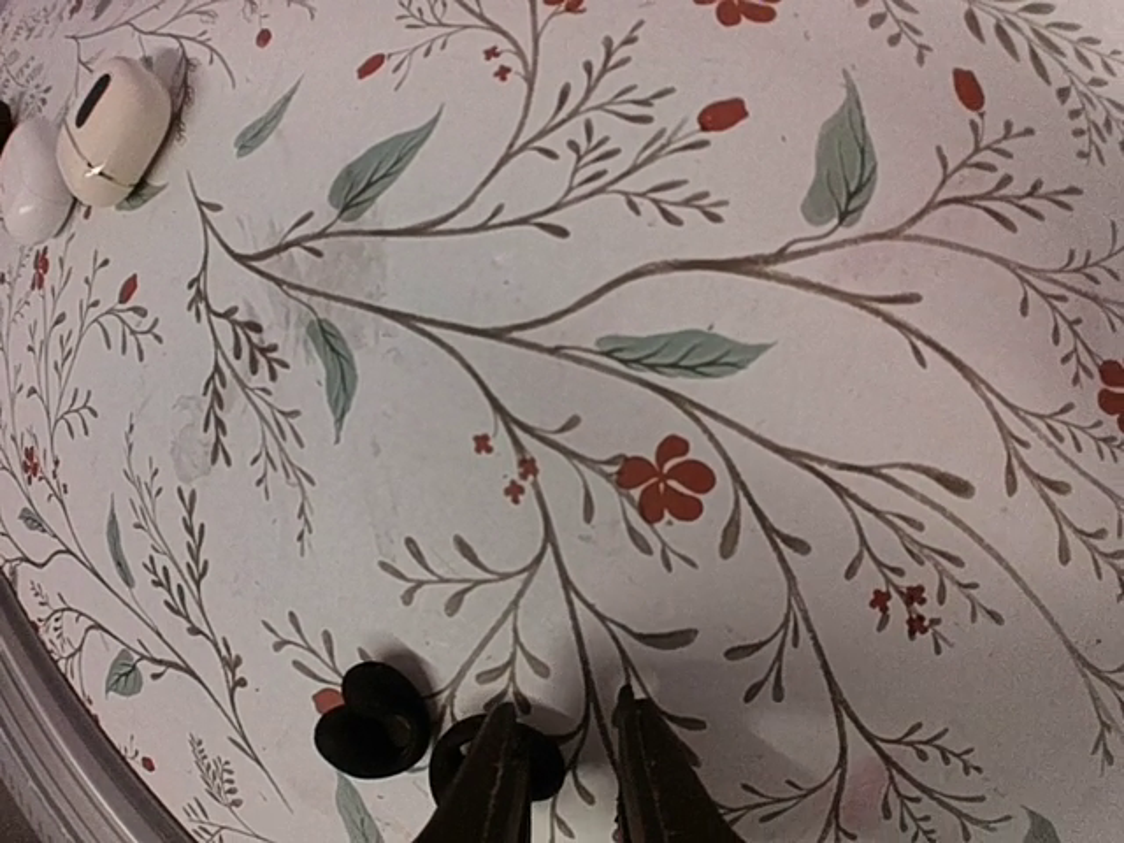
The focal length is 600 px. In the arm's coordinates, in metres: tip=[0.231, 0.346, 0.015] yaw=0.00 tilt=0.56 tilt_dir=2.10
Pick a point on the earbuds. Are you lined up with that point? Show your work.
Earbuds: at (373, 717)
Where the gripper would land: (572, 724)
Gap right in the image ≈ -0.043 m
Gap up in the image ≈ -0.007 m
Image right, in the arm's axes = (cos(yaw), sin(yaw)) = (cos(0.00), sin(0.00)) = (1.000, 0.000)
Image up, in the arm's axes = (-sin(yaw), cos(yaw)) = (0.000, 1.000)
Move = gap right × image right + gap up × image up = -0.043 × (1.000, 0.000) + (-0.007) × (0.000, 1.000) = (-0.043, -0.007) m
Target = tip + move = (0.231, 0.346) + (-0.043, -0.007) = (0.188, 0.339) m
Length of the move = √((-0.043)² + (-0.007)²) = 0.044 m
Lined up (within 0.02 m)? 0.044 ≥ 0.02, so no
